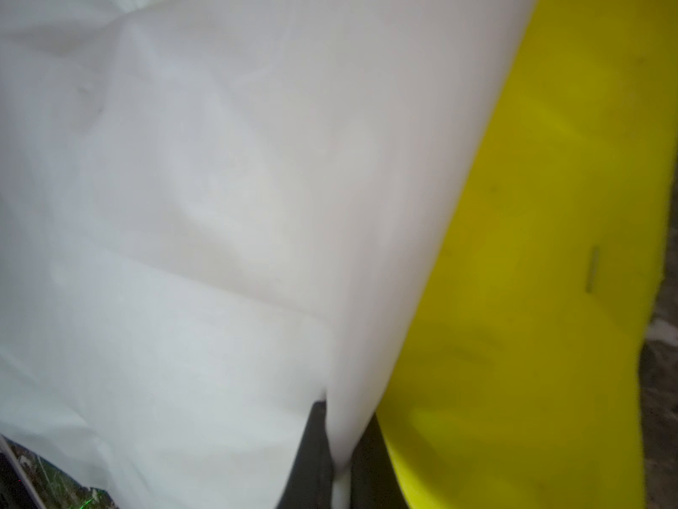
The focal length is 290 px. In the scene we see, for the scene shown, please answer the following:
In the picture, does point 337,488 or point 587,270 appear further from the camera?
point 587,270

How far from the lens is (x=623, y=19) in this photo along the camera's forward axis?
0.079m

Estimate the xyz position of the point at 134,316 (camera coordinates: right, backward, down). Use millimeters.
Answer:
(-77, -106, 22)

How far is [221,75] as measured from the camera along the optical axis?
0.085 m

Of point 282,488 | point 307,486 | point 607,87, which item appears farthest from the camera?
point 282,488

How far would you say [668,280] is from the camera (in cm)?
8.9

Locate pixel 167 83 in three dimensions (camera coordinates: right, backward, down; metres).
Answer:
(-0.056, -0.092, -0.052)

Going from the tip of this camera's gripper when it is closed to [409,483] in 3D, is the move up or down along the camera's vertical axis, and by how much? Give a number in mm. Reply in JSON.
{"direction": "down", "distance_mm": 20}

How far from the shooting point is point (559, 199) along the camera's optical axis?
8.7cm

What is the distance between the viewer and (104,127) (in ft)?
0.333

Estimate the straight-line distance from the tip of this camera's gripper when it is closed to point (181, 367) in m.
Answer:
0.057

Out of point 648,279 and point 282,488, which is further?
point 282,488

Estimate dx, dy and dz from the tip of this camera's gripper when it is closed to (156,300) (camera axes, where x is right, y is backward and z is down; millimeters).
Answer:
(-64, -6, -36)

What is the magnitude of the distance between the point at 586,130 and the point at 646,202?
0.087ft

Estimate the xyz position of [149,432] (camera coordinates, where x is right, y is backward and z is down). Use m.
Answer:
(-0.079, -0.117, 0.069)

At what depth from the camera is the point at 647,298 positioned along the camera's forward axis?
9.1 cm

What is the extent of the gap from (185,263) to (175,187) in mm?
23

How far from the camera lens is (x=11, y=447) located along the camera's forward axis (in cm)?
27.9

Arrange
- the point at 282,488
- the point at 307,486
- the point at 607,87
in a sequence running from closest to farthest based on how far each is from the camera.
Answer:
the point at 307,486 < the point at 607,87 < the point at 282,488

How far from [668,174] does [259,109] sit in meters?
0.115

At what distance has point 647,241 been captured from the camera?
87mm

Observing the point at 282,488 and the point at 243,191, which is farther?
the point at 282,488

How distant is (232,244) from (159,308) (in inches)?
1.57

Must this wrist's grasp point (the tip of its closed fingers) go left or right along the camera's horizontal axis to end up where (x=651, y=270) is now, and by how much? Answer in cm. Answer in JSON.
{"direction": "right", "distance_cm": 9.6}

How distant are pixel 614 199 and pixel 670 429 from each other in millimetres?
73

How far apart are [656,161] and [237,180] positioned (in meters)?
0.119

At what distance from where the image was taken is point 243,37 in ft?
0.267
